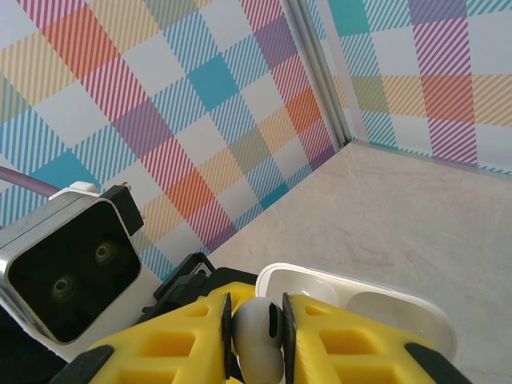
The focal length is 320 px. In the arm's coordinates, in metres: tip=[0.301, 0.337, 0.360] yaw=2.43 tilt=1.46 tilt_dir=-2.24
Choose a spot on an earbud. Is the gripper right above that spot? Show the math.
Earbud: at (258, 318)
Where the gripper would land: (257, 311)
Offset right in the picture ≈ 0.002 m
Offset up in the picture ≈ -0.006 m
Picture right, in the arm's axes = (cos(yaw), sin(yaw)) = (cos(2.43), sin(2.43)) = (-0.757, 0.653)
Picture up, in the arm's axes = (-sin(yaw), cos(yaw)) = (-0.653, -0.757)
Move = offset right × picture right + offset up × picture up = 0.002 × (-0.757, 0.653) + (-0.006) × (-0.653, -0.757) = (0.002, 0.006) m
Goal = tip + move = (0.301, 0.337) + (0.002, 0.006) = (0.303, 0.343) m
Length of the move = √(0.002² + 0.006²) = 0.006 m
Lined up (within 0.02 m)? 0.006 < 0.02, so yes
